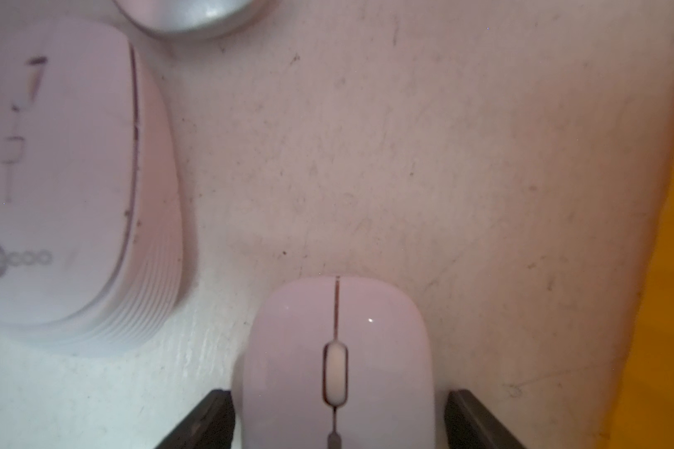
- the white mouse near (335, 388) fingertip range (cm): 2.2
